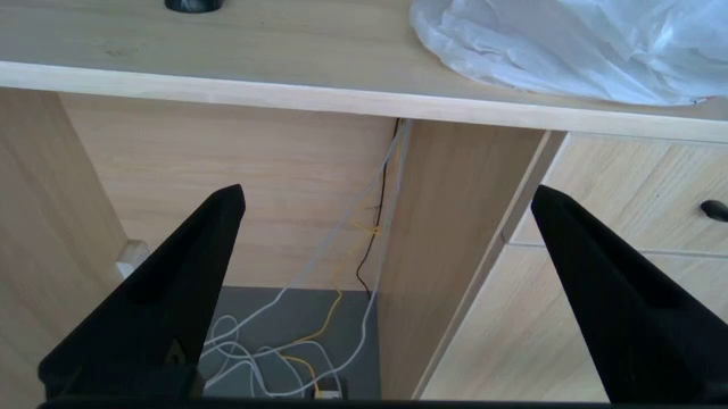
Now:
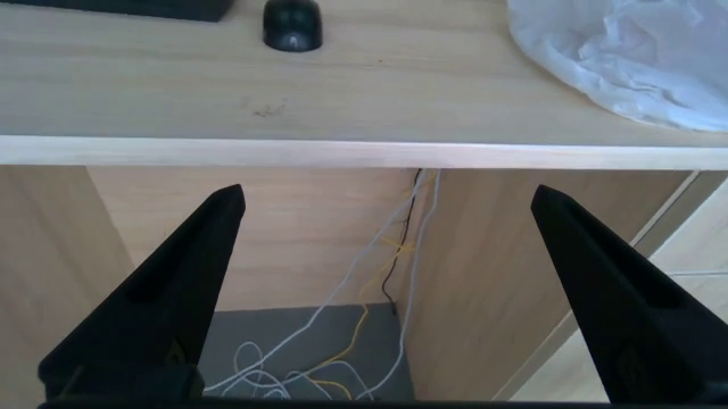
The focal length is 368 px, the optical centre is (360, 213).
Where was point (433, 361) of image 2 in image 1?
[392, 345]
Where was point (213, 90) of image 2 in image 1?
[99, 37]
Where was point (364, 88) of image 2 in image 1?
[229, 42]
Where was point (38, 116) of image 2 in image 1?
out of view
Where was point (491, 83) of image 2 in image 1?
[353, 44]
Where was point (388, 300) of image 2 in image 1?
[363, 287]
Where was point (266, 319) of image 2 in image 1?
[247, 295]
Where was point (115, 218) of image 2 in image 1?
[106, 183]
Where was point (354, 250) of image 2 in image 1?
[329, 233]
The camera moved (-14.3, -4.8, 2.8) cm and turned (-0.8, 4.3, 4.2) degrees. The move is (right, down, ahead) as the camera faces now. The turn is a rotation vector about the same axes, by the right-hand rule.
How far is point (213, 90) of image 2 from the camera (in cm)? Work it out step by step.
Same point in image 1: (99, 37)
Lens distortion: small
Without the rotation = (99, 37) rotated by (0.8, -4.3, -4.2) degrees = (39, 42)
Disparity in x = 39 - 213 = -174 px
Pixels from centre = 39 - 360 = -321 px
Depth = (focal length · move right - pixels from centre · move ahead) / disparity = (368 · (-14.3) - (-321) · 2.8) / (-174) = (-5262.4 - (-898.8)) / (-174) = -4363.6 / (-174) = 25.1 cm
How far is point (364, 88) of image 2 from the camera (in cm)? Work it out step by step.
Same point in image 1: (229, 42)
Lens distortion: small
Without the rotation = (229, 42) rotated by (0.8, -4.3, -4.2) degrees = (183, 42)
Disparity in x = 183 - 364 = -181 px
Pixels from centre = 183 - 360 = -177 px
Depth = (focal length · move right - pixels from centre · move ahead) / disparity = (368 · (-14.3) - (-177) · 2.8) / (-181) = (-5262.4 - (-495.6)) / (-181) = -4766.8 / (-181) = 26.3 cm
